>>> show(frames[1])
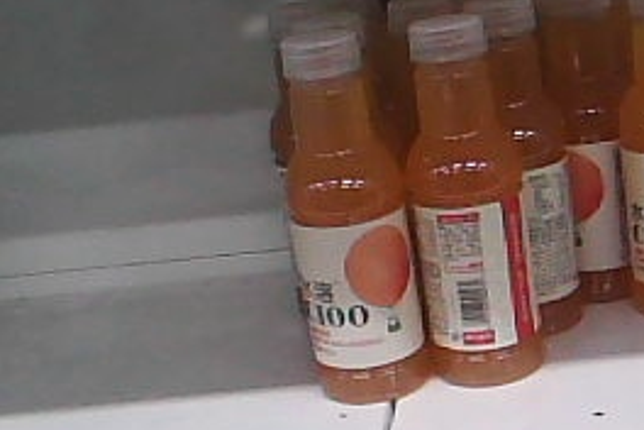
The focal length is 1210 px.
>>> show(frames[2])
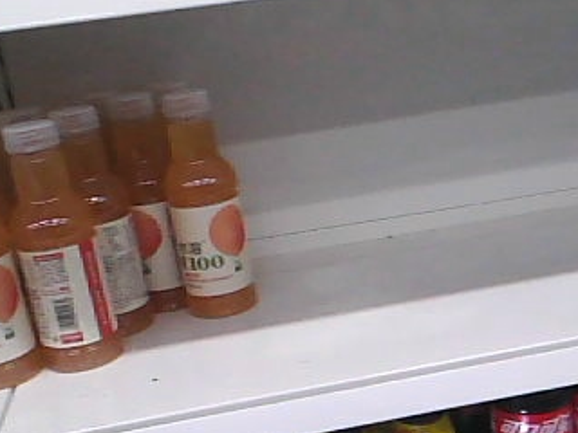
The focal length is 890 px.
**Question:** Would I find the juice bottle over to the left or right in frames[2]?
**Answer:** Left

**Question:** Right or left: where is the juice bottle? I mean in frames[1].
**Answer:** Right

